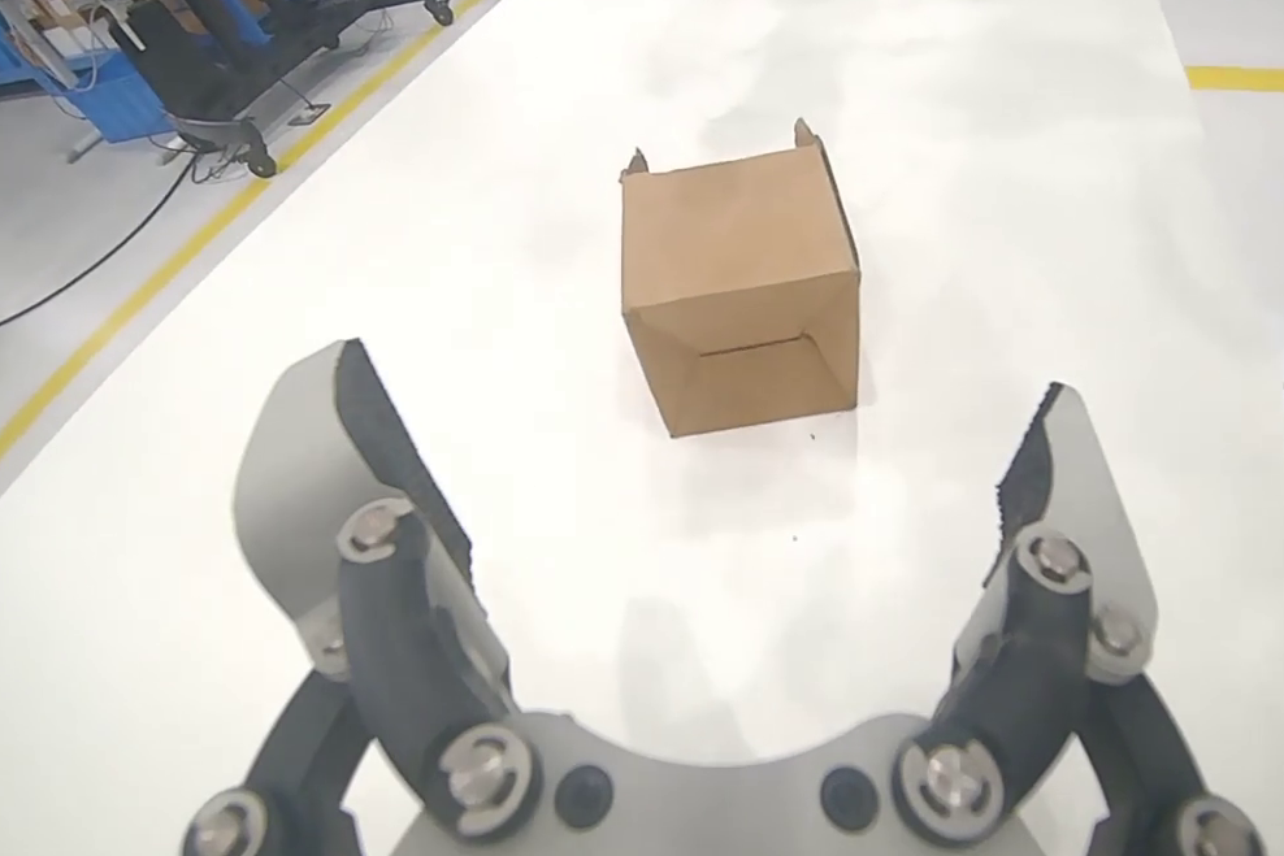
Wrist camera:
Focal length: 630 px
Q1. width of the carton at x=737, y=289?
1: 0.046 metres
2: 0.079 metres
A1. 2

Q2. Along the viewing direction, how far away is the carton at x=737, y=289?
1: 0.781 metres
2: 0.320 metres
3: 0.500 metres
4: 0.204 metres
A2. 4

